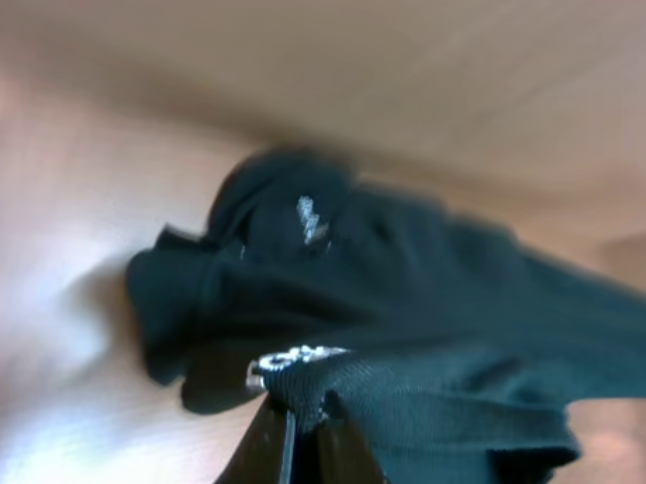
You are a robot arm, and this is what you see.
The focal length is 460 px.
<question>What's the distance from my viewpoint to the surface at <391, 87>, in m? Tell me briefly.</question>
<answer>It's about 0.456 m away.</answer>
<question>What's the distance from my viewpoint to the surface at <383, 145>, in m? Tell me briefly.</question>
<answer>It's about 0.577 m away.</answer>
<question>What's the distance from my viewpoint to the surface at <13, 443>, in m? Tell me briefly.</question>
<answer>It's about 0.355 m away.</answer>
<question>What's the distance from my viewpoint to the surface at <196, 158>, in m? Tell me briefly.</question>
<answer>It's about 0.516 m away.</answer>
